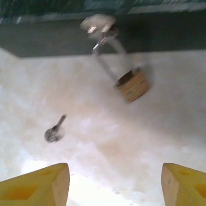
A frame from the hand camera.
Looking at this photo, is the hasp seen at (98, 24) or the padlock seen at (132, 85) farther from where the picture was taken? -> the padlock
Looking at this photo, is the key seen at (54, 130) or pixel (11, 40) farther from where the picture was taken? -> the key seen at (54, 130)
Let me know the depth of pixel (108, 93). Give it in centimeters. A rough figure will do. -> 21 cm
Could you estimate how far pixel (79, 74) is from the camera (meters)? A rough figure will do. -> 0.21 m
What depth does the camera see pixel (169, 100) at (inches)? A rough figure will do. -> 8 in
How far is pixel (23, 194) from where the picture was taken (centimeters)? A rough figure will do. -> 7 cm
